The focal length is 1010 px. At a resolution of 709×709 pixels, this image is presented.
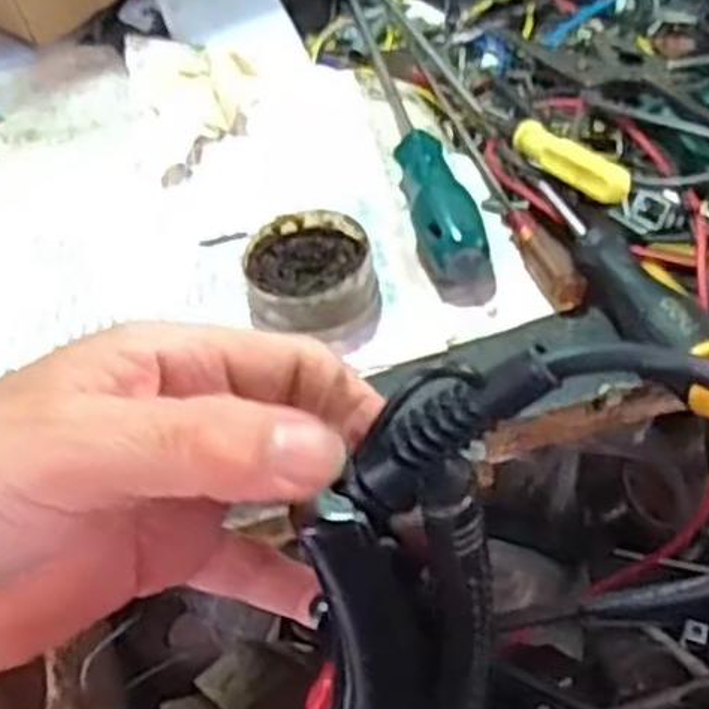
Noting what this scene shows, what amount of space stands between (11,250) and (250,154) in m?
0.128

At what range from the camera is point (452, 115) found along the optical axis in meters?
0.512

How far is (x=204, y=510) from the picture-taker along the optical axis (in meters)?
0.303

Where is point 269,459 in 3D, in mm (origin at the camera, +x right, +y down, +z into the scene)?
(-19, 23, 226)

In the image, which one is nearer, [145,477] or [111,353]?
[145,477]

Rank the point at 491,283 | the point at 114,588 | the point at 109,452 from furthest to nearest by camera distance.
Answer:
1. the point at 491,283
2. the point at 114,588
3. the point at 109,452

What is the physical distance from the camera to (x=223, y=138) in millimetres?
528

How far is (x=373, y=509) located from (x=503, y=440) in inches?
6.04

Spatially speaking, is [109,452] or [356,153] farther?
[356,153]

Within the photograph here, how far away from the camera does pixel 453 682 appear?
27.7cm

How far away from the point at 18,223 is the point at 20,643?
285 mm

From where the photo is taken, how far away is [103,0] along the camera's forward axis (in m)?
0.617

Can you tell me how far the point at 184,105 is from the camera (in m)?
0.530

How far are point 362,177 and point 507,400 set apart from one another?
284 mm

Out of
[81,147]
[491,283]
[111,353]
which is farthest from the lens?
[81,147]

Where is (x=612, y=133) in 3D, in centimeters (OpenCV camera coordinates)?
(12.3, -10.5, 47.6)

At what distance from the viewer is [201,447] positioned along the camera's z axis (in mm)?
222

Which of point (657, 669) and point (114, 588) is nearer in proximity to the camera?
point (114, 588)

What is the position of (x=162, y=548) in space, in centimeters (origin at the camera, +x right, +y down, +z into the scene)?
(-5.6, 5.6, 29.8)

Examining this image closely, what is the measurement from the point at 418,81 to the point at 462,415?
336mm

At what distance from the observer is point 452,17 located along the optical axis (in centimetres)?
57.7

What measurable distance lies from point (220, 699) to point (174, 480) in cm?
29.6

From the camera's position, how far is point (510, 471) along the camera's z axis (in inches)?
21.59
